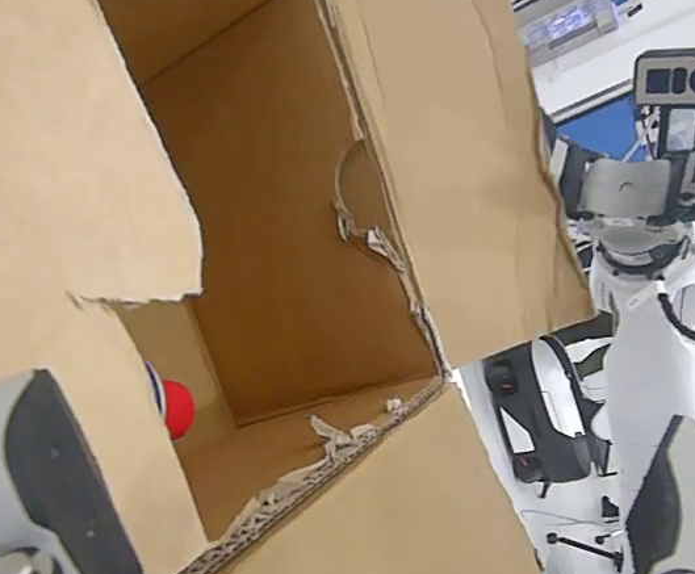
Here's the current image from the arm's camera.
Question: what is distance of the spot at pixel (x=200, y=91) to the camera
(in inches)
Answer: Depth: 16.0 inches.

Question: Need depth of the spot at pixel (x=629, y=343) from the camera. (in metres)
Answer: It's about 0.520 metres away.

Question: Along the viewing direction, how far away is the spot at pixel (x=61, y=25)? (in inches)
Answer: Estimated at 6.7 inches.

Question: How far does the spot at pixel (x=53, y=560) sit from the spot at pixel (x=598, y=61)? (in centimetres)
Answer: ~588.3 centimetres

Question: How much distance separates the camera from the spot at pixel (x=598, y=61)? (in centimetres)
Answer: Looks like 528.2 centimetres.

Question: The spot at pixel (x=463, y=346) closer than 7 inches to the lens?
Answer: no

